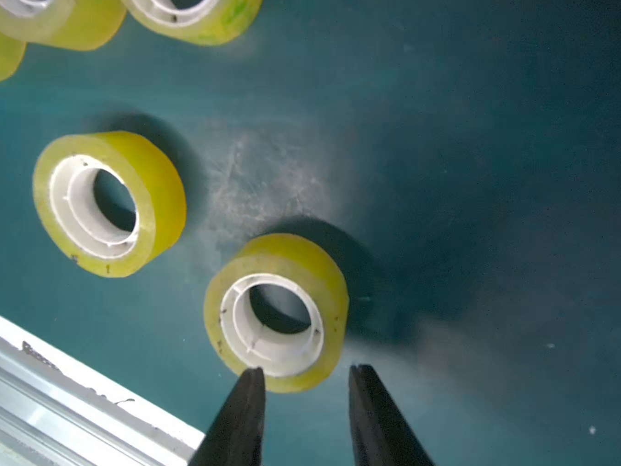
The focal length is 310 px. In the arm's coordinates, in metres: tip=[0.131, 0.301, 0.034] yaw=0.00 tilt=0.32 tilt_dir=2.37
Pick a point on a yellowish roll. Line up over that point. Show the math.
Yellowish roll: at (75, 20)
Spot straight below the gripper: (305, 377)
Error right in the picture ≈ -0.074 m
Error up in the picture ≈ 0.105 m
Picture right, in the arm's axes = (cos(yaw), sin(yaw)) = (cos(0.00), sin(0.00)) = (1.000, 0.000)
Picture up, in the arm's axes = (-sin(yaw), cos(yaw)) = (0.000, 1.000)
Move = error right × picture right + error up × picture up = -0.074 × (1.000, 0.000) + 0.105 × (0.000, 1.000) = (-0.074, 0.105) m
New position = tip + move = (0.131, 0.301) + (-0.074, 0.105) = (0.057, 0.406) m
Length of the move = √((-0.074)² + 0.105²) = 0.128 m
Already lined up (within 0.02 m)? 0.128 ≥ 0.02, so no
